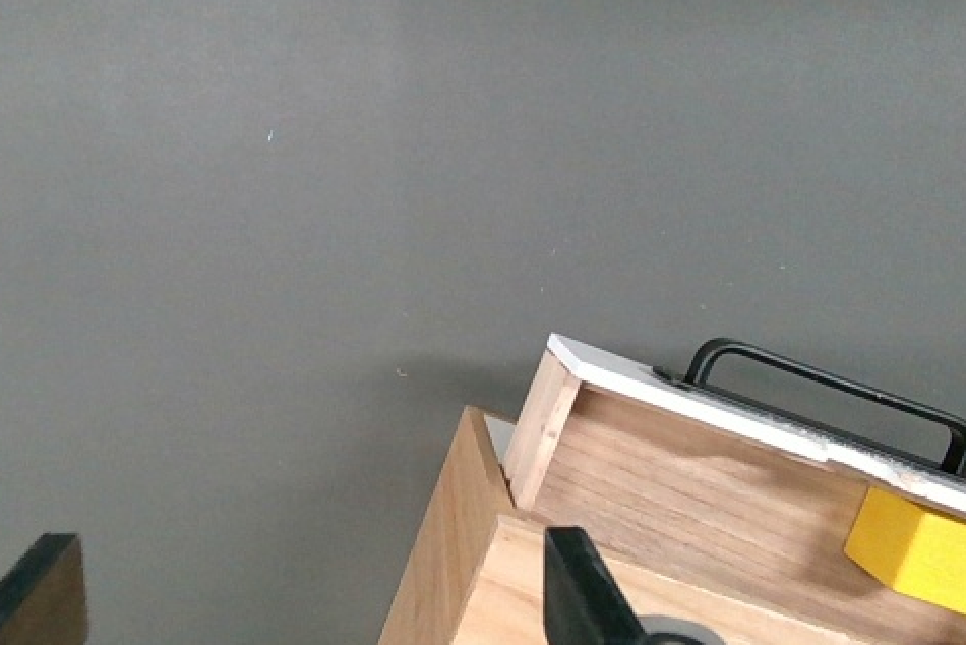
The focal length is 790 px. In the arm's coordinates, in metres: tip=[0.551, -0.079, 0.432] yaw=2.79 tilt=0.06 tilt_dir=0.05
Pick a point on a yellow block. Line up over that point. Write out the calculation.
Yellow block: at (936, 558)
Going straight down, the gripper lands at: (385, 300)
Gap right in the picture ≈ 0.319 m
Gap up in the picture ≈ -0.131 m
Picture right, in the arm's axes = (cos(yaw), sin(yaw)) = (cos(2.79), sin(2.79)) = (-0.939, 0.344)
Picture up, in the arm's axes = (-sin(yaw), cos(yaw)) = (-0.344, -0.939)
Move = gap right · picture right + gap up · picture up = 0.319 · (-0.939, 0.344) + (-0.131) · (-0.344, -0.939) = (-0.254, 0.233) m
New position = tip + move = (0.551, -0.079) + (-0.254, 0.233) = (0.297, 0.154) m
Distance to move = √((-0.254)² + 0.233²) = 0.345 m
Lined up to begin with (within 0.02 m)? 0.345 ≥ 0.02, so no
